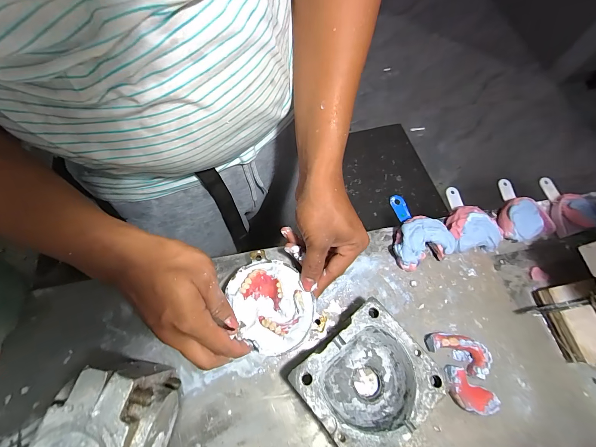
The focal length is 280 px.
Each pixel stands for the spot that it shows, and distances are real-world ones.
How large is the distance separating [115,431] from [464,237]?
0.410m

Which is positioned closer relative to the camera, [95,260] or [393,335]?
[95,260]

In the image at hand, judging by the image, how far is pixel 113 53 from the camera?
197 mm

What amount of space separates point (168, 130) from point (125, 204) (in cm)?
17.4

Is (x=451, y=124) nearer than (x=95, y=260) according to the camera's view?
No

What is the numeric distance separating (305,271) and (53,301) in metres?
0.302

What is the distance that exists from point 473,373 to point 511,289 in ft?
0.425

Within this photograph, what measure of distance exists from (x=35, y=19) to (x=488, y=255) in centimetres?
50.7

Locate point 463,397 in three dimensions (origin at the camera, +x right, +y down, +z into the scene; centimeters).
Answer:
(18.1, 18.9, 30.5)

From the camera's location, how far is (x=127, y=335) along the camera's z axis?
32.3 cm

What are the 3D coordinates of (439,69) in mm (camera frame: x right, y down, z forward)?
(935, -1020, 1853)

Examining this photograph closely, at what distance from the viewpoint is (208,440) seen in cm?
28.9

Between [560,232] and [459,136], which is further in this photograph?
[459,136]

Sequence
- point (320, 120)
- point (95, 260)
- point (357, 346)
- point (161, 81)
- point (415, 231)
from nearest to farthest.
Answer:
point (161, 81) → point (95, 260) → point (320, 120) → point (357, 346) → point (415, 231)

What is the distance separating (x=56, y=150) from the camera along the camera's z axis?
274 mm

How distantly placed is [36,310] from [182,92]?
0.314m

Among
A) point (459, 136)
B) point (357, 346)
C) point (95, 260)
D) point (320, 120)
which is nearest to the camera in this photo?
point (95, 260)

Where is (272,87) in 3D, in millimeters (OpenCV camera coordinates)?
(-27, -145, 299)

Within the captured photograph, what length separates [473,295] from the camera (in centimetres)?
36.6

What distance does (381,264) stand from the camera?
1.233 ft

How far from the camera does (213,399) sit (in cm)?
30.6

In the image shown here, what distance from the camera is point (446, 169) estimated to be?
4.919 feet

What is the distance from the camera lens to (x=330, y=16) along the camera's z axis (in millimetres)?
274
